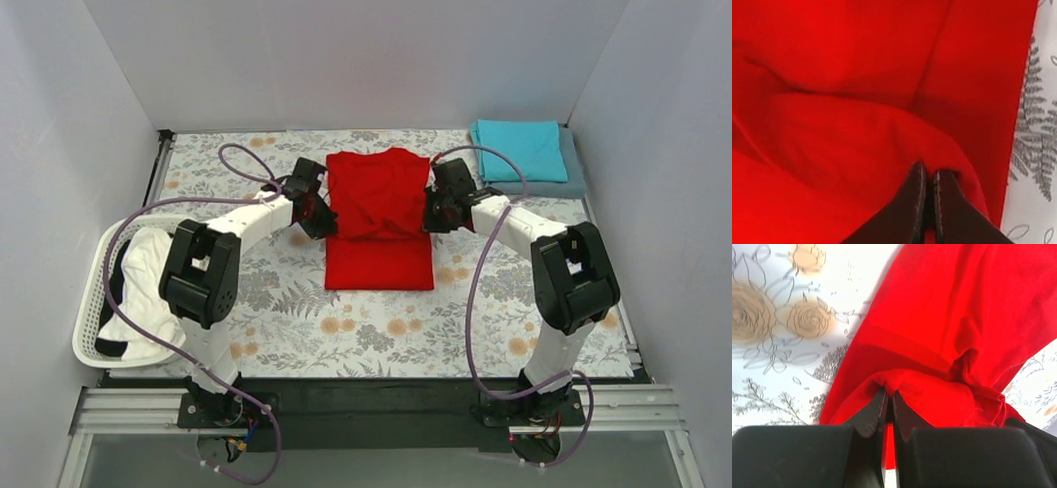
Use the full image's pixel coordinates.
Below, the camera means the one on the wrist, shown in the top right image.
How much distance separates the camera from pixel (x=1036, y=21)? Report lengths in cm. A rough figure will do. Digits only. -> 17
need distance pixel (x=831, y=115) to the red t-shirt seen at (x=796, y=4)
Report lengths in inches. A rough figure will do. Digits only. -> 2
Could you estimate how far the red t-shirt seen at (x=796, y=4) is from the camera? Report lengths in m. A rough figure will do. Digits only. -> 0.19
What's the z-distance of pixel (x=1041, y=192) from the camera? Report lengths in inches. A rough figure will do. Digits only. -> 7
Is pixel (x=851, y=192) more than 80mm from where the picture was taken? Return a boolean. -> true
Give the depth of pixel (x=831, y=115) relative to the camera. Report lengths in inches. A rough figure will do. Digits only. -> 7
